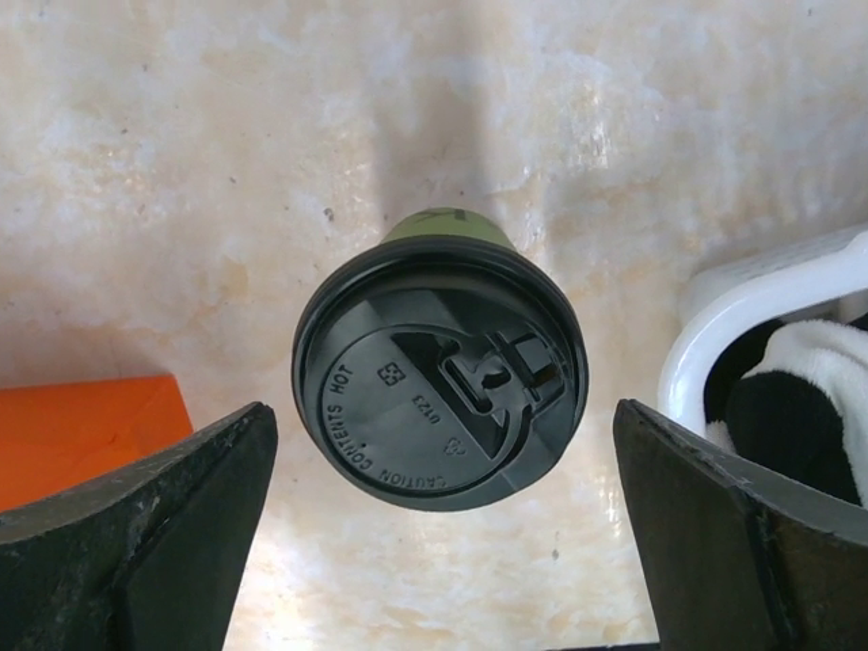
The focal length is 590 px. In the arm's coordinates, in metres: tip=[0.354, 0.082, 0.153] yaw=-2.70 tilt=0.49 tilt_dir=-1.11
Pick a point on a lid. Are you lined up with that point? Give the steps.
Lid: at (442, 373)
Going straight down, the gripper lands at: (446, 381)
Error right in the picture ≈ -0.001 m
Error up in the picture ≈ 0.002 m
Picture right, in the arm's axes = (cos(yaw), sin(yaw)) = (cos(-2.70), sin(-2.70)) = (-0.904, -0.427)
Picture up, in the arm's axes = (-sin(yaw), cos(yaw)) = (0.427, -0.904)
Move = error right × picture right + error up × picture up = -0.001 × (-0.904, -0.427) + 0.002 × (0.427, -0.904) = (0.002, -0.001) m
Target = tip + move = (0.354, 0.082) + (0.002, -0.001) = (0.356, 0.081) m
Length of the move = √(0.002² + (-0.001)²) = 0.002 m
Lined up (within 0.02 m)? 0.002 < 0.02, so yes
